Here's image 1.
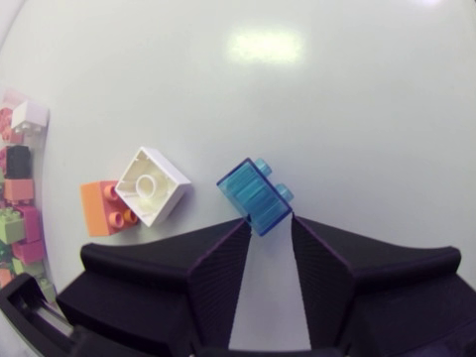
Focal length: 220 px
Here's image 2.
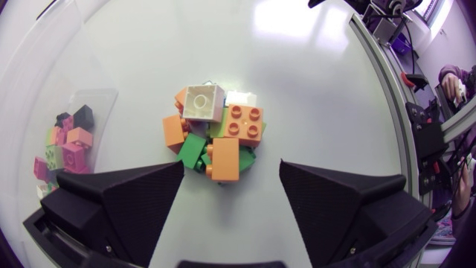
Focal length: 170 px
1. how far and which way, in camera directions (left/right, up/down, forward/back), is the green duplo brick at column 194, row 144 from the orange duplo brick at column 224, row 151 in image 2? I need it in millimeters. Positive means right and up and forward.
-29, 0, 33
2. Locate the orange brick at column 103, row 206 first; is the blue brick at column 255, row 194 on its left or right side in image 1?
right
